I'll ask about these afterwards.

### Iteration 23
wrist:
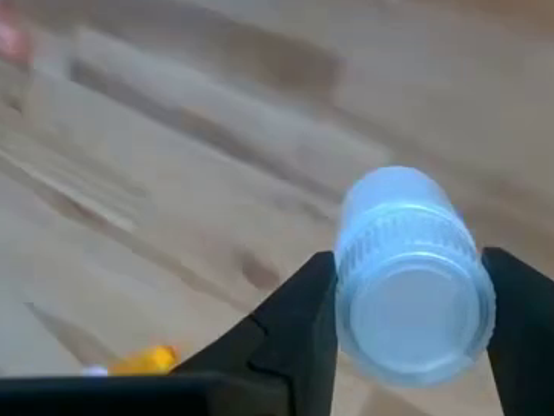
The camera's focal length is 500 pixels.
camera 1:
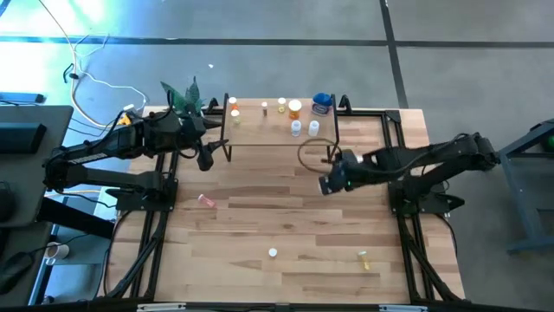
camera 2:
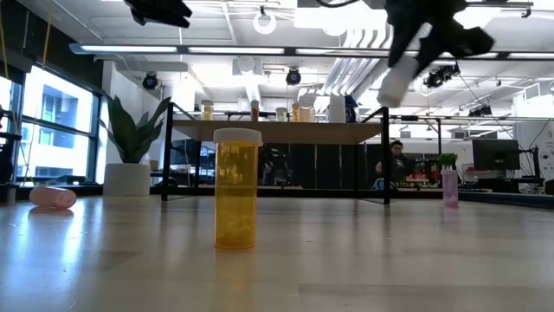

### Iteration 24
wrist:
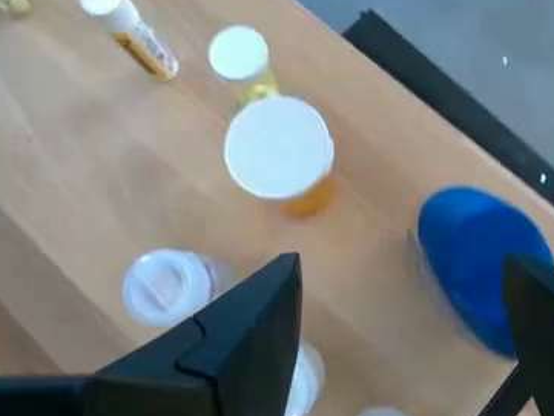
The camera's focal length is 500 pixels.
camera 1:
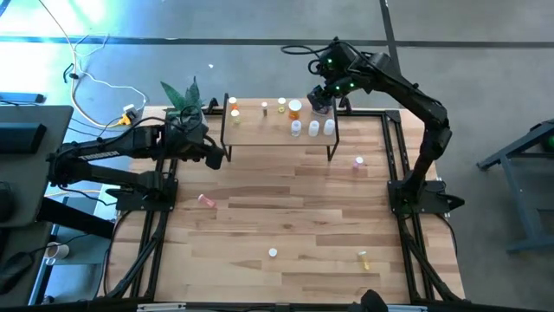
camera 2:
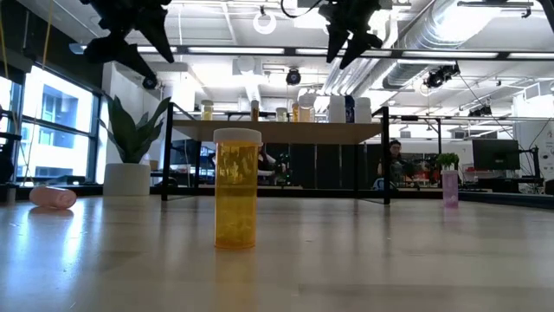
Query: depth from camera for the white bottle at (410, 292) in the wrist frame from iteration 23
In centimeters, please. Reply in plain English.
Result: Maybe 8.9 cm.
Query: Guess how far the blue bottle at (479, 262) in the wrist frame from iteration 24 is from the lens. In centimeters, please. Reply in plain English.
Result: 16.4 cm from the camera.
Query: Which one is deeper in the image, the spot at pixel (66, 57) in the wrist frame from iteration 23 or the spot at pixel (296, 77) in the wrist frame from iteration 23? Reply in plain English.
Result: Probably the spot at pixel (66, 57) in the wrist frame from iteration 23.
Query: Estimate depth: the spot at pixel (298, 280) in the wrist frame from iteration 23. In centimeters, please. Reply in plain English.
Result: 9.0 cm or so.
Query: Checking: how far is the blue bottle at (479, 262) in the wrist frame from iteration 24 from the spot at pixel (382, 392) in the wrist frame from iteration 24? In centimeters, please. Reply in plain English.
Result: Straight line: 11.4 cm.
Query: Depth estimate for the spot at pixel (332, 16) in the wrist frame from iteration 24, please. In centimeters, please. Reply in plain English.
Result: 137.7 cm from the camera.
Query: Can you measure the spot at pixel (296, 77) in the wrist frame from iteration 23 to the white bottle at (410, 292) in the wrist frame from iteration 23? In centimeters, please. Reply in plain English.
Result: approx 24.8 cm
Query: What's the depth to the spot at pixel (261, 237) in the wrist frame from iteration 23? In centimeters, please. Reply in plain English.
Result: 33.7 cm or so.
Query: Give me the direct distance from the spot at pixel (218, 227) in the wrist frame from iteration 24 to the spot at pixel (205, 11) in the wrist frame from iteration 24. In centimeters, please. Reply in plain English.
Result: They're about 13.2 cm apart.
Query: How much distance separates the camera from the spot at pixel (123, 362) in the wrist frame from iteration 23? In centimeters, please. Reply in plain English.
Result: It's about 39.4 cm away.
